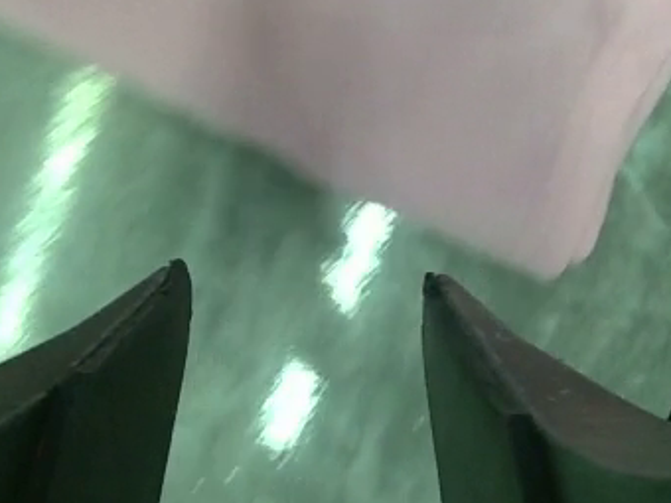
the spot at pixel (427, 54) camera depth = 0.218 metres
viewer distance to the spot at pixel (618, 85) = 0.228 metres
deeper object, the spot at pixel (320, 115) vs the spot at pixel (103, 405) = the spot at pixel (320, 115)
